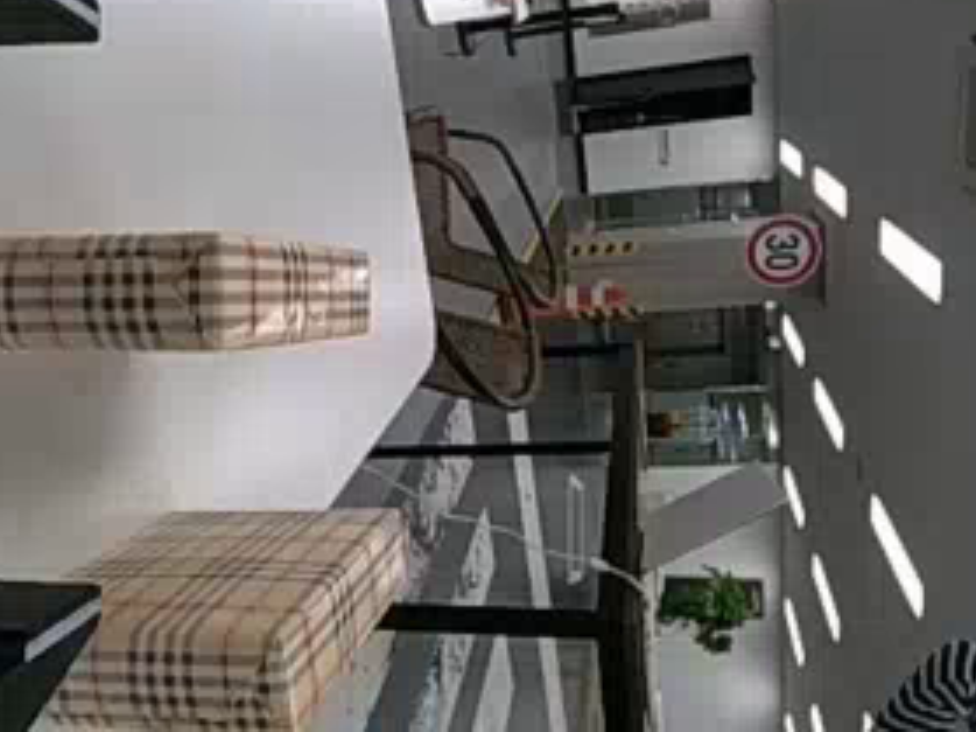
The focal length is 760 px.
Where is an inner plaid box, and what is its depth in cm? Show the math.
Position in the image: (131, 295)
Edges: (125, 232), (125, 348)
Apparent size = 348 - 232 = 116 px
True size ≈ 3.2 cm
Distance = focal length × true size / apparent size = 760 × 3.2 / 116 = 21.0 cm
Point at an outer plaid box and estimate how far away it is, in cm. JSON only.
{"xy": [250, 611], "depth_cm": 22.0}
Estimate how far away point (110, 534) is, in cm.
29.0
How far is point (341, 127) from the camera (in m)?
0.553
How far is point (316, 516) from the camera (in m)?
0.301
